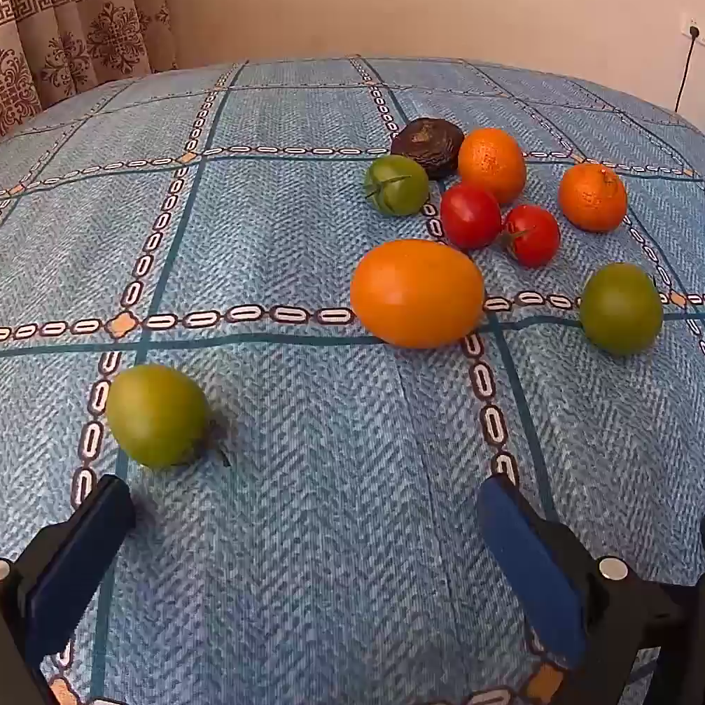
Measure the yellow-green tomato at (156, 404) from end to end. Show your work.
Physical span ≈ 2.8 cm
Edge pixels: (148, 364), (171, 467)
Span in pixels = √((171 − 148)² + (467 − 364)²) = 106 px
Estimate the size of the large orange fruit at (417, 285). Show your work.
Physical span ≈ 3.5 cm
Edge pixels: (415, 349), (419, 239)
Span in pixels = √((419 − 415)² + (349 − 239)²) = 110 px
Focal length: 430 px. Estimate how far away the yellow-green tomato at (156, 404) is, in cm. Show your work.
Depth = focal length × physical span ÷ span in pixels = 430 × 2.8 ÷ 106 = 11.4 cm
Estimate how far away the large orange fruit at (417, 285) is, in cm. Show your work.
Depth = focal length × physical span ÷ span in pixels = 430 × 3.5 ÷ 110 = 13.7 cm
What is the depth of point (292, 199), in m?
0.20
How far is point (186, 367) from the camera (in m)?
0.14
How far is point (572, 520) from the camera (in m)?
0.10
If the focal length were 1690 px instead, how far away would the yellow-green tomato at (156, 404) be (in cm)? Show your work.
Depth = focal length × physical span ÷ span in pixels = 1690 × 2.8 ÷ 106 = 44.6 cm
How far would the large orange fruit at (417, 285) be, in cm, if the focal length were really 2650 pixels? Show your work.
Depth = focal length × physical span ÷ span in pixels = 2650 × 3.5 ÷ 110 = 84.3 cm
